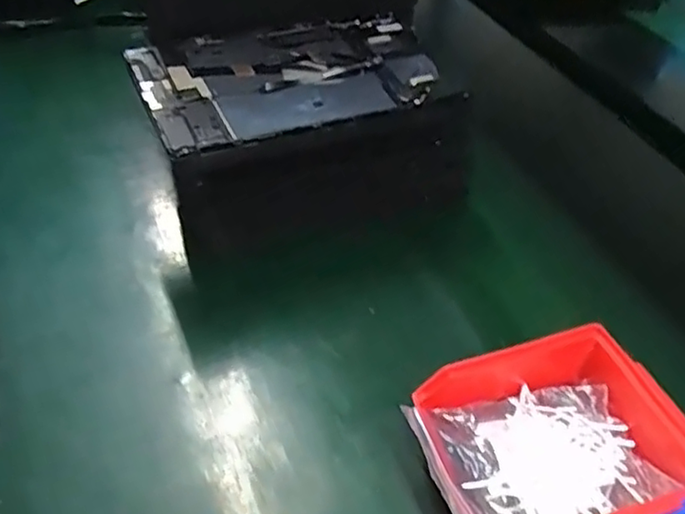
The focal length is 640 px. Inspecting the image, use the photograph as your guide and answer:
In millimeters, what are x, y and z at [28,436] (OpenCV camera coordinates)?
(-200, 114, 410)

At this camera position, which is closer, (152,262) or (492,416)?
(492,416)

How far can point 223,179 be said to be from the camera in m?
0.458

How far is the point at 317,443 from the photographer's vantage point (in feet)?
1.393

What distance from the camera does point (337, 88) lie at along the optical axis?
1.644 ft

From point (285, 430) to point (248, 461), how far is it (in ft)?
0.110

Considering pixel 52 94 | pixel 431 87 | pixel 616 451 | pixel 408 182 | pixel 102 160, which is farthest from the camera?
pixel 52 94

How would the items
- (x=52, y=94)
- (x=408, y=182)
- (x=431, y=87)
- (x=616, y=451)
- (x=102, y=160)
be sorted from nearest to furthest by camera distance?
(x=616, y=451) < (x=431, y=87) < (x=408, y=182) < (x=102, y=160) < (x=52, y=94)

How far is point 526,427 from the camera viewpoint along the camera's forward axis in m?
0.402

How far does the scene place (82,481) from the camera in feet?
1.283

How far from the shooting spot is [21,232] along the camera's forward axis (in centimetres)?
55.9

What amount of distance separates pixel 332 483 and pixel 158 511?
0.346 feet

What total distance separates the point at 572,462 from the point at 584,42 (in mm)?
1231

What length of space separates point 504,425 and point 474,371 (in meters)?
0.039

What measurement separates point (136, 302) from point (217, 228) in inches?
3.30

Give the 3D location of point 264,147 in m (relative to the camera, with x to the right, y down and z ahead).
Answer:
(-0.054, -0.076, 0.449)

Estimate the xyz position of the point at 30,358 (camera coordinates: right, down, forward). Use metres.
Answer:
(-0.220, 0.072, 0.454)

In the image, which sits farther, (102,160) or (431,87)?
(102,160)

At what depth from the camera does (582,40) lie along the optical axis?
1.395 meters

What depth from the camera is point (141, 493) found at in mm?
389

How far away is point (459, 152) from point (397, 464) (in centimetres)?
27.0

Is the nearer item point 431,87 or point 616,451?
point 616,451

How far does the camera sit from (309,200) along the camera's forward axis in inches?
20.38
